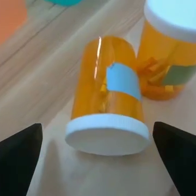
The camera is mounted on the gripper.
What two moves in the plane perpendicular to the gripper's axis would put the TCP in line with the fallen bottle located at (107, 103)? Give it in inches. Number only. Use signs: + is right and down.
(0.1, -0.9)
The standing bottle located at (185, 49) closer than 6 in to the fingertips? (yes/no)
yes
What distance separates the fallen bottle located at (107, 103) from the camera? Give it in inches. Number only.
3.5
